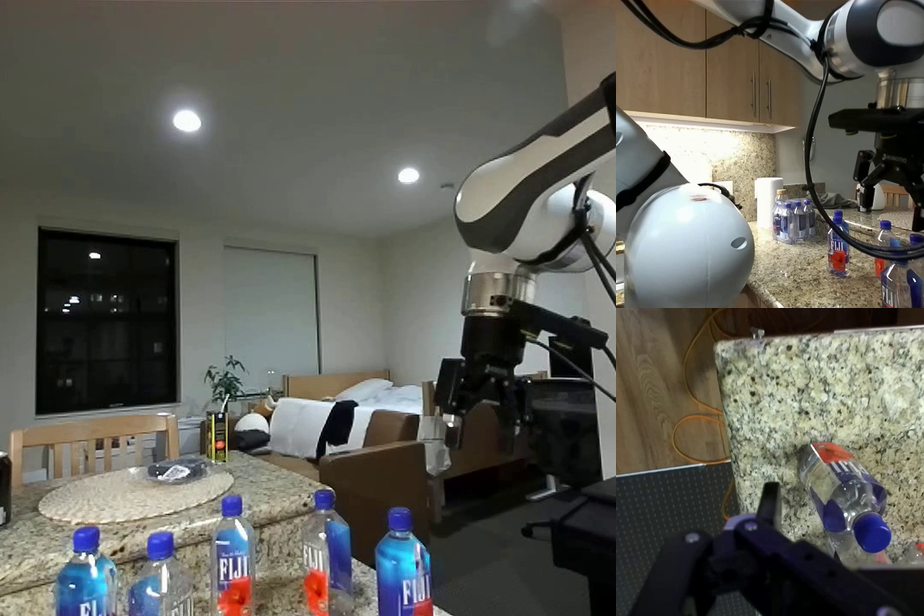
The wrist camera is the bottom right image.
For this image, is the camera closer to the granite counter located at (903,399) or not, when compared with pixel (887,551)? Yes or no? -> Yes.
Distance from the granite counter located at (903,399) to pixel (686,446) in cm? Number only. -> 99
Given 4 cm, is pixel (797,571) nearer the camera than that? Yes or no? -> No.
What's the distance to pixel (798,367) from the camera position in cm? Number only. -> 39
